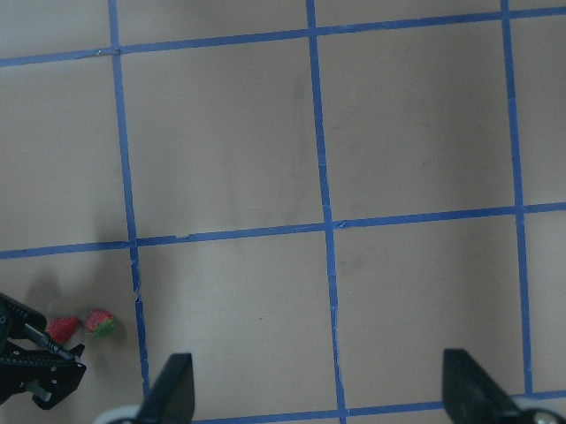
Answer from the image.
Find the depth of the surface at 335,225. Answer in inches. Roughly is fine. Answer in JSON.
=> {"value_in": 20}
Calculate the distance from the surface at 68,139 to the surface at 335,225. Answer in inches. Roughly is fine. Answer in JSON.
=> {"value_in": 14}
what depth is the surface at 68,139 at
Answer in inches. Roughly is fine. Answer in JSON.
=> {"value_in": 20}
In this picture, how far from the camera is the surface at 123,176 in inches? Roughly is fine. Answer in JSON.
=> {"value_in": 20}
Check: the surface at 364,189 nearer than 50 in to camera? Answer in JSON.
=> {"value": true}
